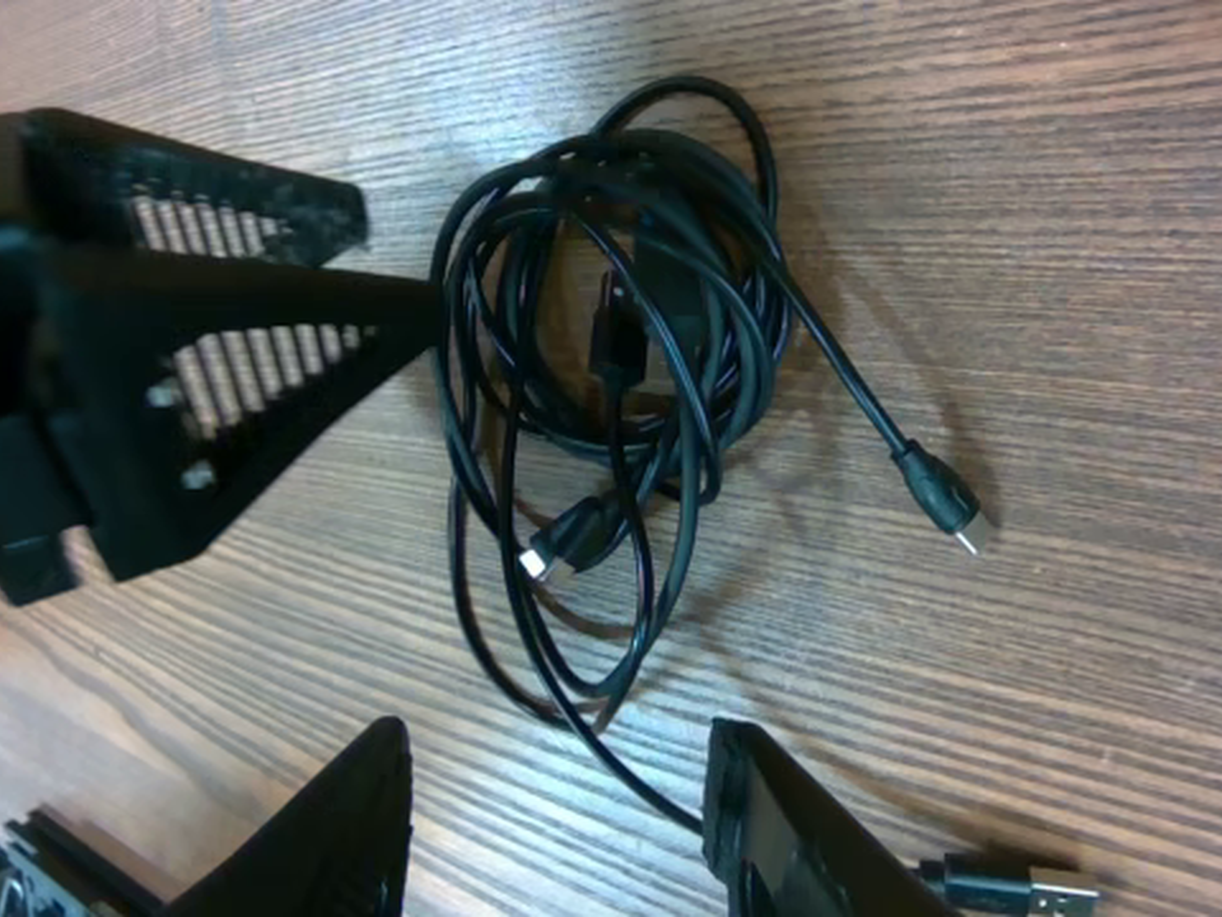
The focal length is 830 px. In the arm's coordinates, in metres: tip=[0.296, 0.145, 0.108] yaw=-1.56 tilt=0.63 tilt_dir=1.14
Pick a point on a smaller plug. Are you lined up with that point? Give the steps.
Smaller plug: at (938, 485)
Where the gripper would land, going straight down: (852, 532)
Gap right in the image ≈ 0.020 m
Gap up in the image ≈ 0.015 m
Image right, in the arm's axes = (cos(yaw), sin(yaw)) = (cos(-1.56), sin(-1.56)) = (0.011, -1.000)
Image up, in the arm's axes = (-sin(yaw), cos(yaw)) = (1.000, 0.011)
Move = gap right × image right + gap up × image up = 0.020 × (0.011, -1.000) + 0.015 × (1.000, 0.011) = (0.015, -0.020) m
Target = tip + move = (0.296, 0.145) + (0.015, -0.020) = (0.311, 0.125) m
Length of the move = √(0.015² + (-0.020)²) = 0.025 m
Lined up (within 0.02 m)? 0.025 ≥ 0.02, so no
